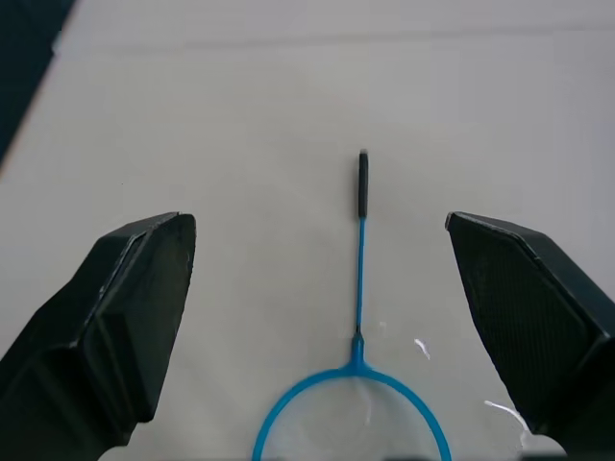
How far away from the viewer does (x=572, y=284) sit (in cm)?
6.2

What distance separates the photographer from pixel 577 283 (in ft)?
0.202

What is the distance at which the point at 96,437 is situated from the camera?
0.063 meters

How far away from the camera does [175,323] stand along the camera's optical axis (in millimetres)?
84

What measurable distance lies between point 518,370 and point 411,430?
9.4cm

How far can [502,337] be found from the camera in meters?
0.077

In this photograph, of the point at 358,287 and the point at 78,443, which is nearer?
the point at 78,443

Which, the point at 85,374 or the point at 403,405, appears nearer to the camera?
the point at 85,374

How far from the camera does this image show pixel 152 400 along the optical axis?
0.070 metres

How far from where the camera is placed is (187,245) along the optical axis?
0.312 ft

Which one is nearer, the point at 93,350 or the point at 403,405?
the point at 93,350

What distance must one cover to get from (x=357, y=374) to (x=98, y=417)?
0.118m

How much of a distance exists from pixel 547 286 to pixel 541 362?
14 mm

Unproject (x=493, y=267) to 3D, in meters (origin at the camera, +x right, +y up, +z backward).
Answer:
(0.039, -0.008, -0.079)

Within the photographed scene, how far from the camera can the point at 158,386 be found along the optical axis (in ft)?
0.240

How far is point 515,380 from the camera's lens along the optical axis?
2.85 inches

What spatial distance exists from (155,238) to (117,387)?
27mm

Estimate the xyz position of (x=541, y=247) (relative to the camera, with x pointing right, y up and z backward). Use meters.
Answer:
(0.043, -0.004, -0.069)

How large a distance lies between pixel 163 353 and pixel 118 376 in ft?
0.044

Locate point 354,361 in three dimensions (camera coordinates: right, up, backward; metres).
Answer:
(0.020, -0.057, -0.161)
